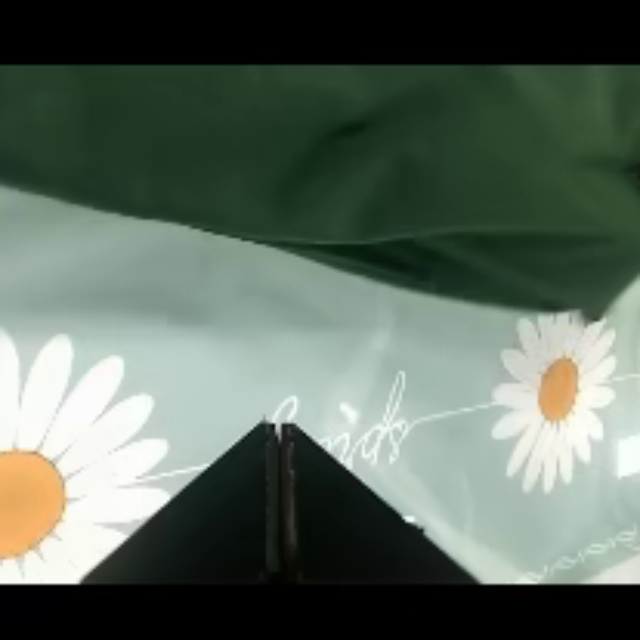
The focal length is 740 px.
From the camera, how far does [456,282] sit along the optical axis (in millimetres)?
374

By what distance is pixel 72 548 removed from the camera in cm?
26.1

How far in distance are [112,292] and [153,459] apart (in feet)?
0.215

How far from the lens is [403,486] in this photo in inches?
14.40

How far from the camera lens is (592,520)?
1.566 feet

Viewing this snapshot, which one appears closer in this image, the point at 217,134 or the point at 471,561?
the point at 217,134

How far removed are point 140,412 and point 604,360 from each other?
311 millimetres

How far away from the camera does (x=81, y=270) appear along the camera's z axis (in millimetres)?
255

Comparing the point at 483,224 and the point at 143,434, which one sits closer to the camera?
the point at 143,434

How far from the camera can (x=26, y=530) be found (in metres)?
0.250

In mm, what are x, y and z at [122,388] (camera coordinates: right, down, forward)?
(-72, 25, 268)

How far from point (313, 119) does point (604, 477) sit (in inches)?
12.29

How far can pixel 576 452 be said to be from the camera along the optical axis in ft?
1.505

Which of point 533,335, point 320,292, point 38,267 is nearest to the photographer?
point 38,267

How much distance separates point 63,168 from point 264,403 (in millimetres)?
123

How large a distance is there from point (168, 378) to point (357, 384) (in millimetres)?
96

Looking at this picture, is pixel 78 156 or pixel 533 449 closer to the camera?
pixel 78 156

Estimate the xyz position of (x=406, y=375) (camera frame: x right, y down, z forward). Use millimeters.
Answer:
(42, 27, 360)

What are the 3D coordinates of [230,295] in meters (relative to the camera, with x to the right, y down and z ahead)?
(-0.035, -0.010, 0.293)

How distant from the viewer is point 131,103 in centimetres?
26.0

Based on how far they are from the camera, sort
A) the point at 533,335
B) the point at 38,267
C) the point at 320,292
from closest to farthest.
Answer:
the point at 38,267 → the point at 320,292 → the point at 533,335

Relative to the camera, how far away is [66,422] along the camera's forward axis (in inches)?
10.08

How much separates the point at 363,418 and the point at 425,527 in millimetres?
78
